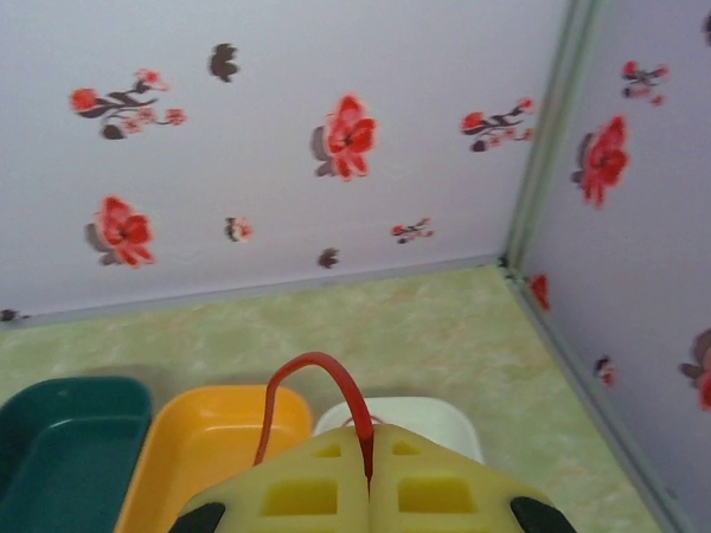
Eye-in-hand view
white tray (x, y) = (444, 415)
pixel (690, 276) z-depth (centimeters) = 46.3
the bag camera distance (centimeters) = not in this picture
